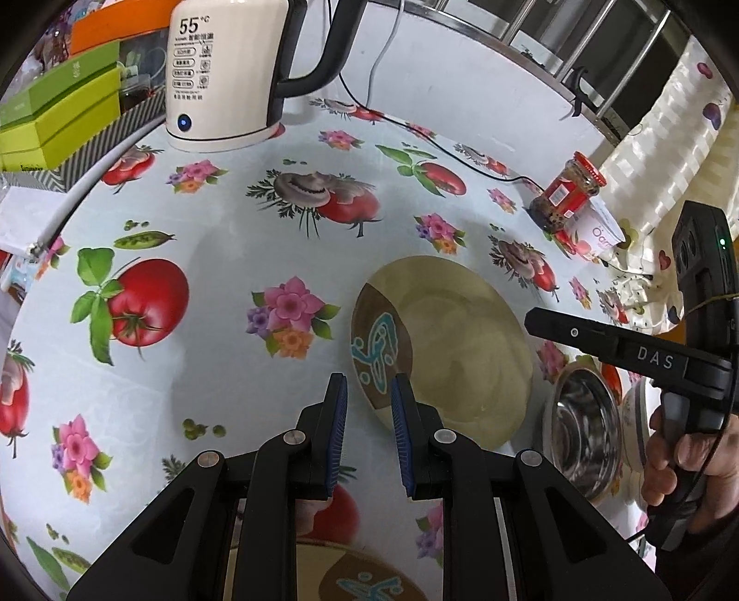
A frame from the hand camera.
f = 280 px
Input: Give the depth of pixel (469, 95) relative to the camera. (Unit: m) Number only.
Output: 0.415
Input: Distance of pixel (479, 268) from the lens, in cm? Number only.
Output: 25.8
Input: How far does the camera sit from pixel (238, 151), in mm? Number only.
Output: 242
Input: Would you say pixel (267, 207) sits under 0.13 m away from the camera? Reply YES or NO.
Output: NO
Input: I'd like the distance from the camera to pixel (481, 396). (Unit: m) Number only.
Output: 0.183
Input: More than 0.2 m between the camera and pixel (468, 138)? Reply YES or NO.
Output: YES
